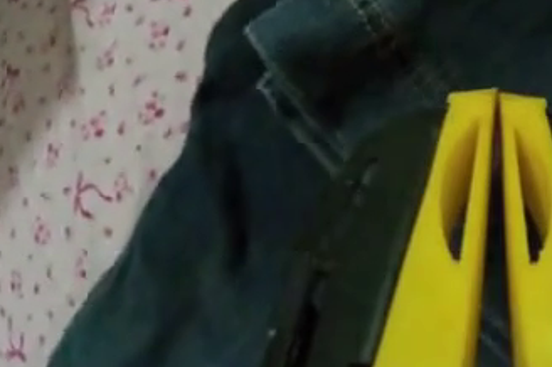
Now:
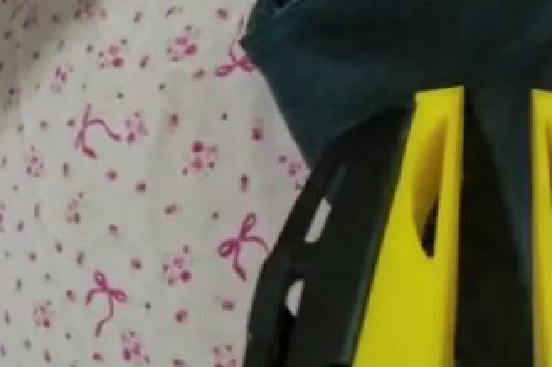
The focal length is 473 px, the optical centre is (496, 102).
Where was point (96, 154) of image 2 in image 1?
[93, 215]
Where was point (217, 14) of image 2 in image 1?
[177, 78]
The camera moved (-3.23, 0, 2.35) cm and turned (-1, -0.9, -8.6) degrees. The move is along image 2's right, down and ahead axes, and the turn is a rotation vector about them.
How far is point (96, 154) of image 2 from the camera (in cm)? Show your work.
Same point in image 1: (93, 215)
Lens distortion: too large to triangulate
Depth: about 19.1 cm
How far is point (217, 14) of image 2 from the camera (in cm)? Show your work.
Same point in image 1: (177, 78)
Lens distortion: too large to triangulate
Depth: about 20.9 cm
